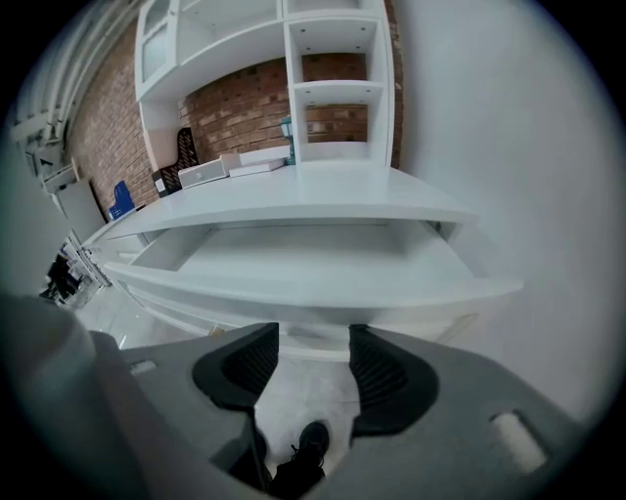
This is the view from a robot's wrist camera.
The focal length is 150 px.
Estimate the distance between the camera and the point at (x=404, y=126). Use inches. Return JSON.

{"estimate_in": 20.4}

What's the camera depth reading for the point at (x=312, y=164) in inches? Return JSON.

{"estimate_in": 17.1}

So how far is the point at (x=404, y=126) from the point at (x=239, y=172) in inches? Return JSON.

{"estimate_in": 30.0}

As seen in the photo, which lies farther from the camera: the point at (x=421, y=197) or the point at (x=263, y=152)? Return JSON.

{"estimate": "point at (x=263, y=152)"}

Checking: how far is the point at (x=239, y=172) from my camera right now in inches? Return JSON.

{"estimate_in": 16.8}

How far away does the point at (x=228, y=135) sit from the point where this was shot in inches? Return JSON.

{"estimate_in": 24.1}

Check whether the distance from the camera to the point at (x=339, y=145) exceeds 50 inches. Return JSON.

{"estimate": false}

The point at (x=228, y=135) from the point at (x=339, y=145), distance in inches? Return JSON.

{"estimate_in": 23.7}

